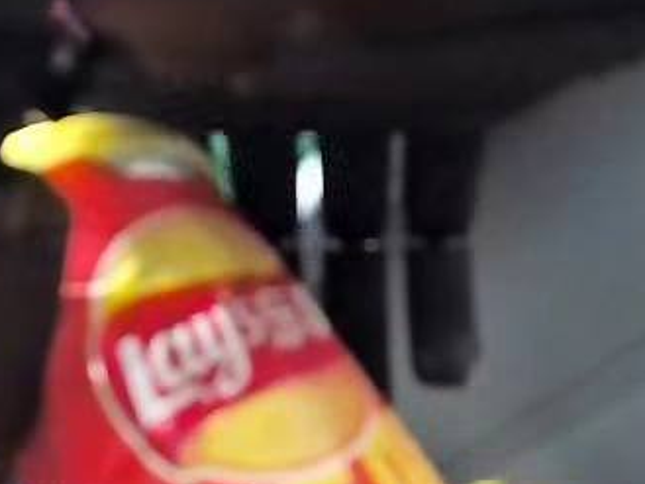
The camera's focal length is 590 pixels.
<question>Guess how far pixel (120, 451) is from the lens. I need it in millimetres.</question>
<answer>64 mm</answer>
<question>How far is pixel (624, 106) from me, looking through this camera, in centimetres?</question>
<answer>48.1 cm</answer>
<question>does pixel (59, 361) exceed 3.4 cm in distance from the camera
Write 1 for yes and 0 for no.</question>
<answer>1</answer>
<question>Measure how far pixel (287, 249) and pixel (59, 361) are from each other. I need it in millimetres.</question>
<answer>56 mm</answer>
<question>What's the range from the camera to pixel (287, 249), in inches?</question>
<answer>4.6 in</answer>
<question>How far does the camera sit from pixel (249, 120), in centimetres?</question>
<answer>7.3 cm</answer>
